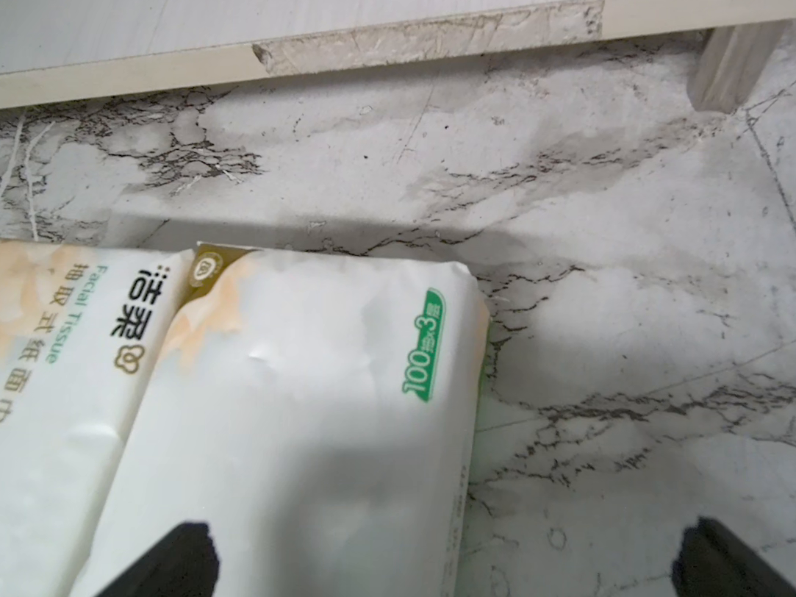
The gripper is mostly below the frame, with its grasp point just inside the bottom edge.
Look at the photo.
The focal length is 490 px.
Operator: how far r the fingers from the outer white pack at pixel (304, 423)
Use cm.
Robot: 4.7cm
